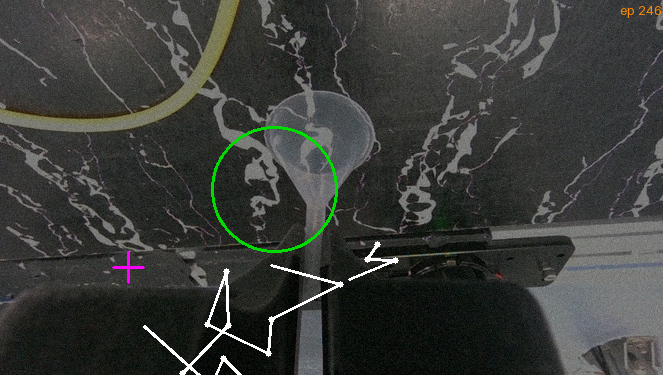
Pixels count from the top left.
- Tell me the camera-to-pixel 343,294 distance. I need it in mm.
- 34 mm
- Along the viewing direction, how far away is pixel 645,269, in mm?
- 307 mm
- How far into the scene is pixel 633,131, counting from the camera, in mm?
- 195 mm
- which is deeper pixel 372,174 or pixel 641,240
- pixel 641,240
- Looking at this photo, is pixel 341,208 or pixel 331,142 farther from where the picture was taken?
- pixel 341,208
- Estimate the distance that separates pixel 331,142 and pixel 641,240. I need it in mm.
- 277 mm
